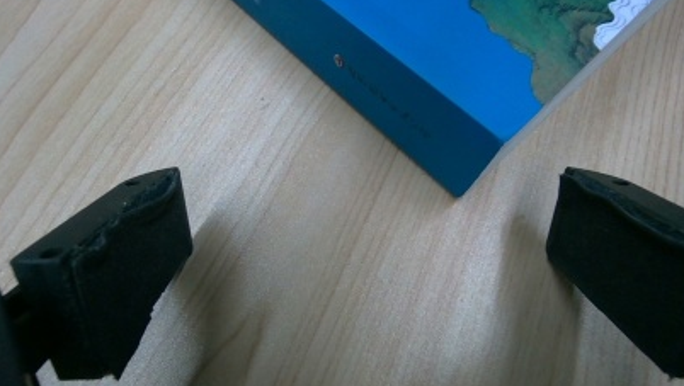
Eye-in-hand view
The surface at <252, 130> is at a depth of 110 mm.
Between the surface at <249, 286> and the surface at <87, 60>, the nearer to the camera turns out to be the surface at <249, 286>.
Of the surface at <482, 90> and the surface at <633, 80>, the lower depth value goes to the surface at <482, 90>.
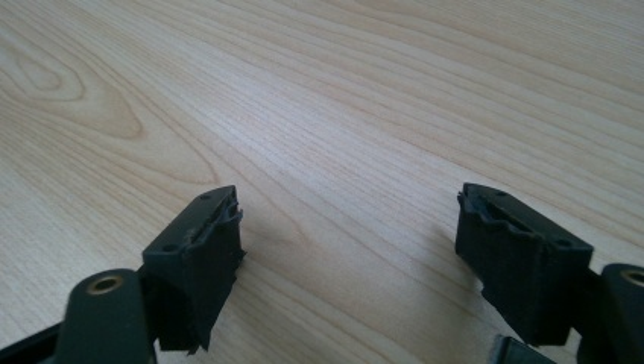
The surface at <479, 220> is at a depth of 77 mm.
Between the surface at <626, 246> and the surface at <470, 78>, the nearer to the camera turns out to be the surface at <626, 246>.
Of the surface at <237, 35> and the surface at <412, 231>, the lower depth value goes to the surface at <412, 231>.
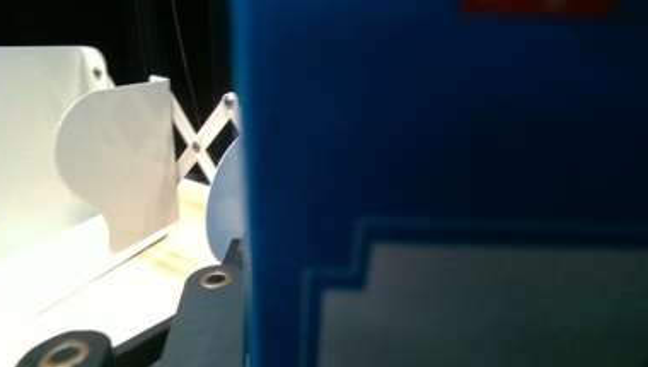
The surface at <60, 192> is at a depth of 341 mm.
Between the surface at <101, 115> and the surface at <96, 212>, the nearer to the camera turns out to be the surface at <101, 115>.
Of the surface at <190, 205> and the surface at <60, 313>, the lower depth value goes to the surface at <60, 313>.
